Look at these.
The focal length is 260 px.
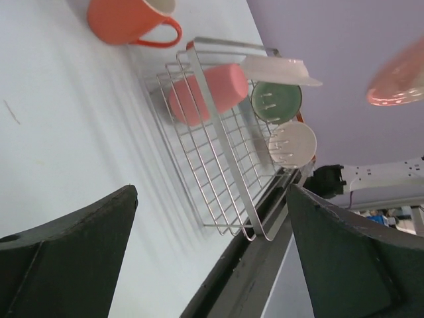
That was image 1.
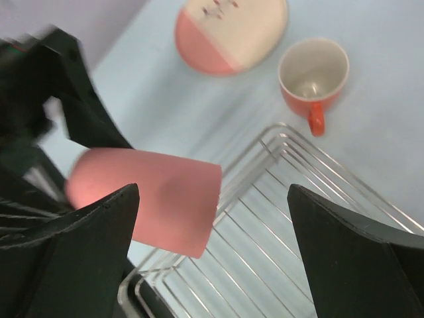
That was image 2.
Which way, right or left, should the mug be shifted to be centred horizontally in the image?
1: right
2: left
2
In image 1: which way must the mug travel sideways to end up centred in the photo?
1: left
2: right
2
